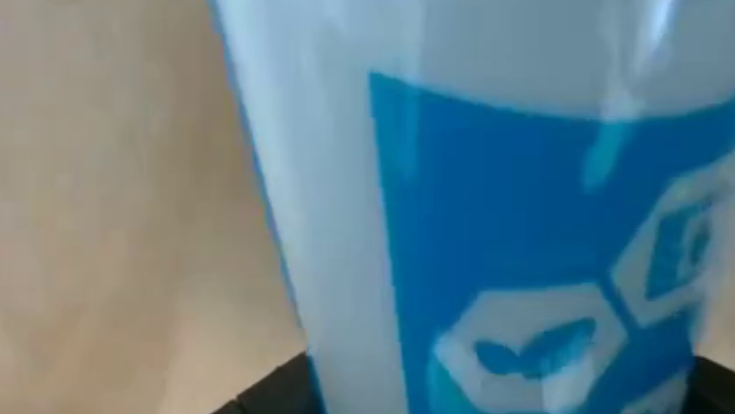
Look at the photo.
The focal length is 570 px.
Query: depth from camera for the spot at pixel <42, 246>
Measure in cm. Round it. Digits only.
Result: 11
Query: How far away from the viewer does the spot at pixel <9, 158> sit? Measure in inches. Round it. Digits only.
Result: 4
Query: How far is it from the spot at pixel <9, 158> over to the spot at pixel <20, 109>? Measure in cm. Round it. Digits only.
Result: 1
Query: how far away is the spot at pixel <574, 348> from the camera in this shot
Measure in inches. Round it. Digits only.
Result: 2
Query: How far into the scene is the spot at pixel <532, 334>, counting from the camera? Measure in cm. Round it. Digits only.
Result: 6
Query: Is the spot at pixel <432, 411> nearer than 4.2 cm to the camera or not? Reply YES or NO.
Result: NO
